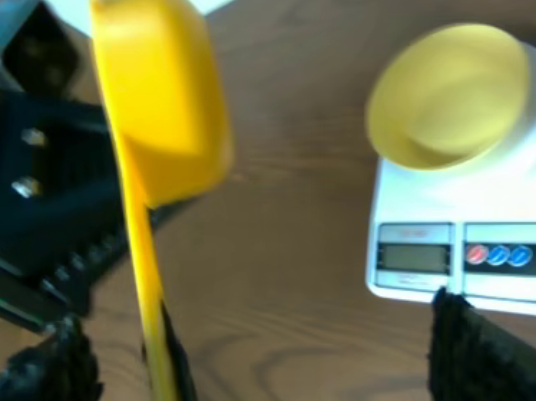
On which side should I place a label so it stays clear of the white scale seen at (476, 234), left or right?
left
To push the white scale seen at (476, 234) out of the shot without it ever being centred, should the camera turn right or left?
left
